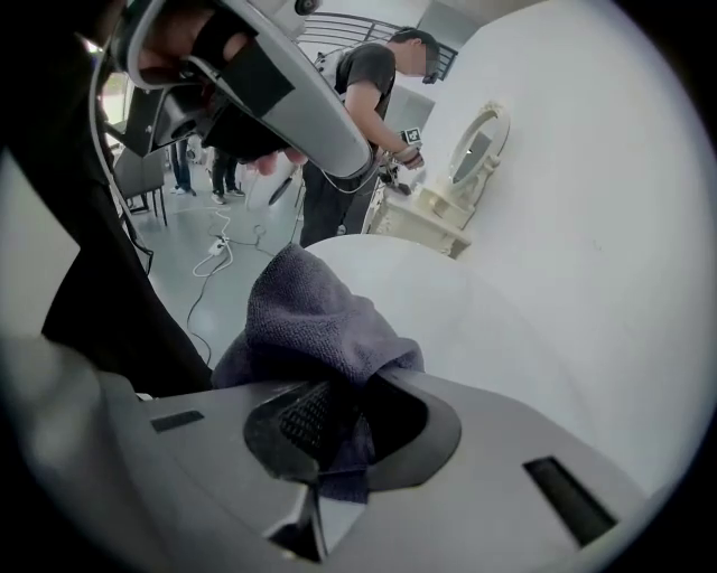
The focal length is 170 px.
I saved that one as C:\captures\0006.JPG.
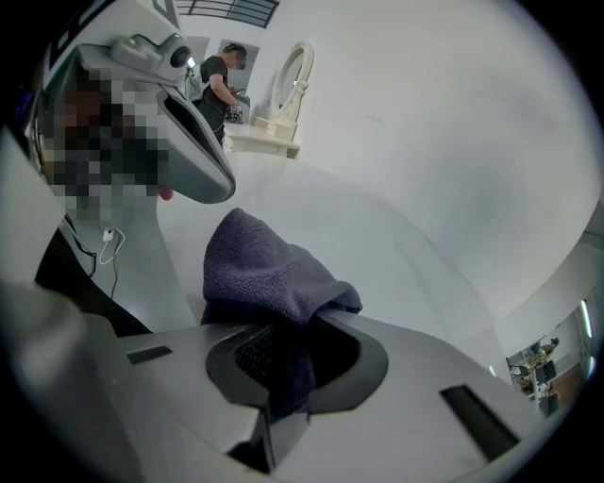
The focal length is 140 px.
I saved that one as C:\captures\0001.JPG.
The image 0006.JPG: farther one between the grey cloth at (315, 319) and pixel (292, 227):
Pixel (292, 227).
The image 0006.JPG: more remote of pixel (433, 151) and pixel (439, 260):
Pixel (433, 151).
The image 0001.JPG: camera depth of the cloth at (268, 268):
3.5 in.
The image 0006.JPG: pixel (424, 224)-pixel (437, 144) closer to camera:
Pixel (424, 224).
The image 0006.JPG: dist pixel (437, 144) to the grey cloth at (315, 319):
83.6 in.
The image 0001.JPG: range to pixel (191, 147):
2.5 in.
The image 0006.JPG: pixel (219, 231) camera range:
49.3 in.
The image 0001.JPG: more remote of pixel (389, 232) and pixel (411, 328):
Pixel (389, 232).
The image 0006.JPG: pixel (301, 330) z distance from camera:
3.4 in.
